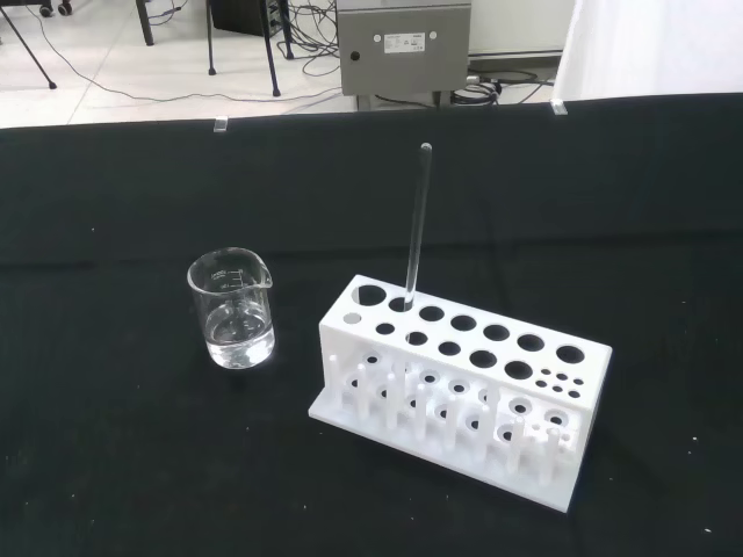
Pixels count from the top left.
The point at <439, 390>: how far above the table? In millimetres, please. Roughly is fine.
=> 57
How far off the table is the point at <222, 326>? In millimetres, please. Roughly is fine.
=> 52
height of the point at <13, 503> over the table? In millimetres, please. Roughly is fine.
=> 0
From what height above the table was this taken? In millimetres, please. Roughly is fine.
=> 498
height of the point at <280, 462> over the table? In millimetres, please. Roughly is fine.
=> 0
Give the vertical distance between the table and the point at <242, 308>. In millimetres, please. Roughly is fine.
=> 69
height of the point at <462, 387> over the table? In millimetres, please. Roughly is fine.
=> 70
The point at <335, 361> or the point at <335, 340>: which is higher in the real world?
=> point at <335, 340>
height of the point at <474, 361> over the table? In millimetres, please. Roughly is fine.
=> 74
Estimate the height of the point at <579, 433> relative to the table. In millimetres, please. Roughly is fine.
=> 55
